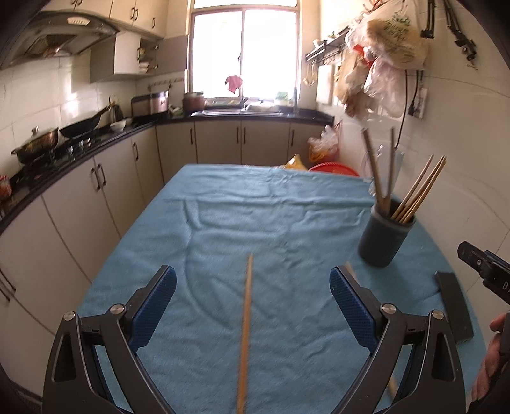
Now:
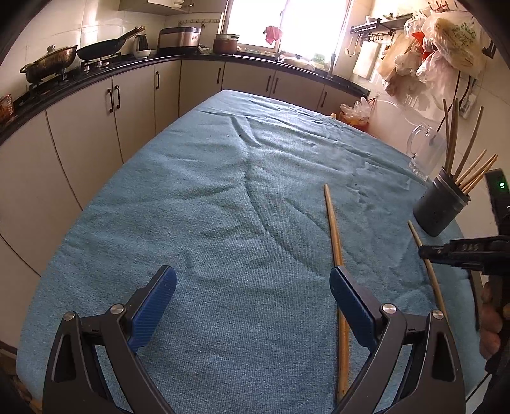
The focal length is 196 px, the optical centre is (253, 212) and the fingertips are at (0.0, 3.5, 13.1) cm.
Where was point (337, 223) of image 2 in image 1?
[252, 288]
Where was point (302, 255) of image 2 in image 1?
[218, 316]
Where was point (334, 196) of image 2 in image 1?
[257, 263]
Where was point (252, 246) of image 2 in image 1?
[184, 313]
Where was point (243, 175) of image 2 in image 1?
[184, 260]
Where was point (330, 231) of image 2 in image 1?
[244, 296]
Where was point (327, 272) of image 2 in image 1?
[236, 328]
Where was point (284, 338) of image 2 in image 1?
[200, 369]
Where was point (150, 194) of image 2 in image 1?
[124, 282]
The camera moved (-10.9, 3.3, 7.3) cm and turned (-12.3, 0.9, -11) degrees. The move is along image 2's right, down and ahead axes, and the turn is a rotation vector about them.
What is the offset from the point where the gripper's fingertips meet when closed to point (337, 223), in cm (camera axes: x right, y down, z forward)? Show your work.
Match in image 1: (252, 288)
Lens distortion: small
Without the rotation = (252, 288) rotated by (12.3, -0.9, 11) degrees = (239, 241)
Disparity in x = 239 - 337 = -98 px
Pixels from centre = 239 - 253 = -14 px
Depth = (focal length * move right - pixels from centre * move ahead) / disparity = (196 * (-10.9) - (-14) * 7.3) / (-98) = (-2136.4 - (-102.2)) / (-98) = -2034.2 / (-98) = 20.8 cm
Right of the camera: about 9.5 cm
Down from the camera: about 1.3 cm
Offset = (right, down, depth) - fingertips = (9.5, 1.3, 20.8) - (0.0, 3.5, 13.1) = (9.5, -2.2, 7.7) cm
Between the fingers? no
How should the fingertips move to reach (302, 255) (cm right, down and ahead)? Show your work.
Match in image 1: (218, 316)
Lens distortion: too large to triangulate
Depth: about 16.2 cm
Right of the camera: about 4.2 cm
Down from the camera: about 3.7 cm
Offset = (right, down, depth) - fingertips = (4.2, 3.7, 16.2) - (0.0, 3.5, 13.1) = (4.2, 0.2, 3.1) cm
Between the fingers? no
